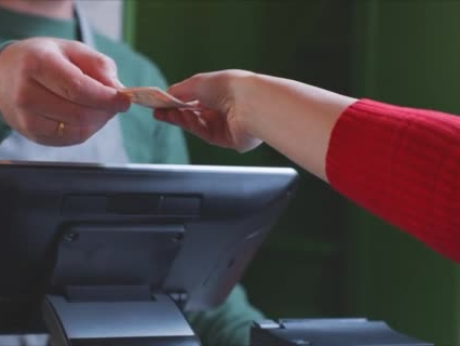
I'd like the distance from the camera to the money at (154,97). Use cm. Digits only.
127.1
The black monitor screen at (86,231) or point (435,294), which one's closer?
black monitor screen at (86,231)
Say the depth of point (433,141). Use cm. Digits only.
113.3
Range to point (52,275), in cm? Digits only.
136.3
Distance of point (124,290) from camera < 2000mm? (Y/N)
Y.
